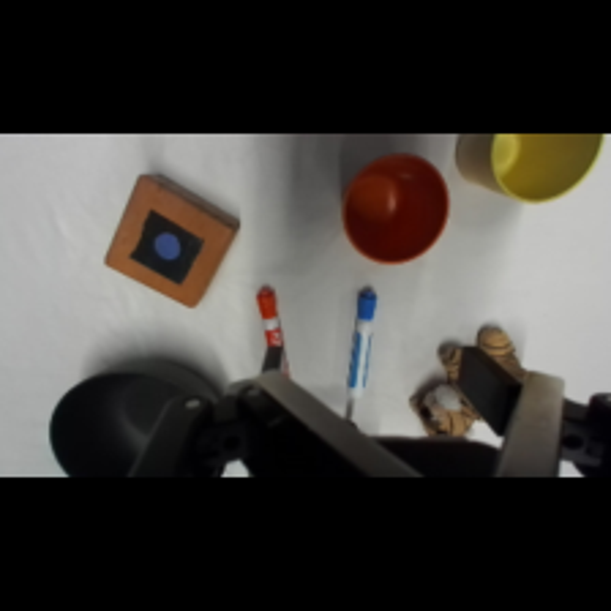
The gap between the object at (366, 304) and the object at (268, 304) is 7.0 centimeters.
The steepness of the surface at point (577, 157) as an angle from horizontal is 77°.
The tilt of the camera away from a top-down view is 19°.
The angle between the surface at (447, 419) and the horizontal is 14°.
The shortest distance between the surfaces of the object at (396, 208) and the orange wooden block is 9.2 centimeters.
